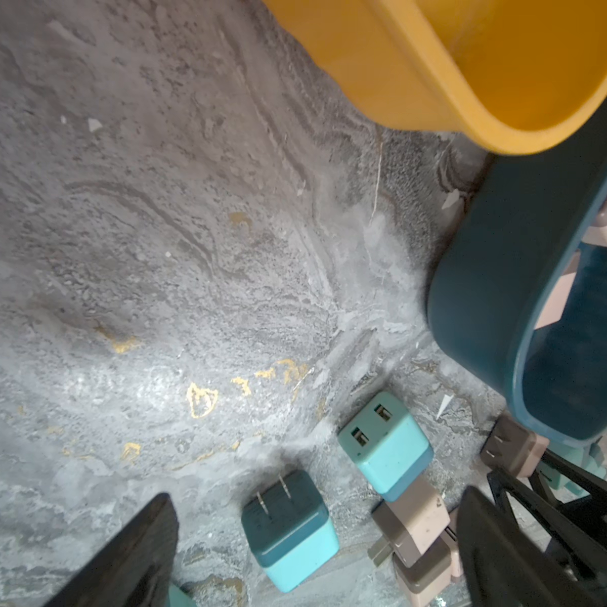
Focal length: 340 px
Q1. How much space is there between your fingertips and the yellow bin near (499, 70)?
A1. Around 161 millimetres, I'd say.

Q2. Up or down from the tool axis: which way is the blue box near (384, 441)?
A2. The gripper should go down.

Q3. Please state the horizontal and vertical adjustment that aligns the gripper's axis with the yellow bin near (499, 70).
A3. Shift 72 millimetres right and 107 millimetres up.

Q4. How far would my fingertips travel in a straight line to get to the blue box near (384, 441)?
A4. Roughly 91 millimetres.

